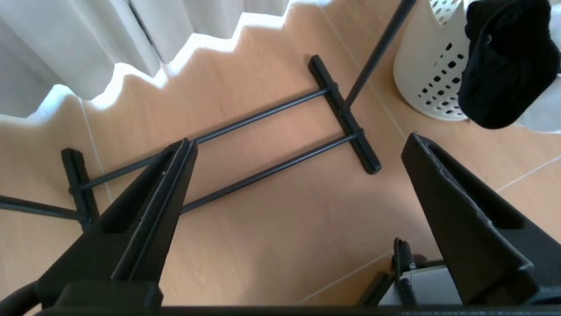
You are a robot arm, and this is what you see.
Operator: Tell me which of the spot at pixel x=409, y=287 and the spot at pixel x=430, y=254 is more distant from the lens.
a) the spot at pixel x=409, y=287 b) the spot at pixel x=430, y=254
Robot: b
Operator: Could you estimate how far the spot at pixel x=245, y=211 is from the camera?
a) 0.307 m b) 0.194 m c) 0.484 m d) 0.765 m
Robot: d
Operator: Between the spot at pixel x=47, y=201 and the spot at pixel x=31, y=26, which is further from where the shot was taken?
a) the spot at pixel x=31, y=26 b) the spot at pixel x=47, y=201
Robot: b
Operator: Depth reading at the spot at pixel x=184, y=284?
a) 0.701 m b) 1.095 m
Robot: a
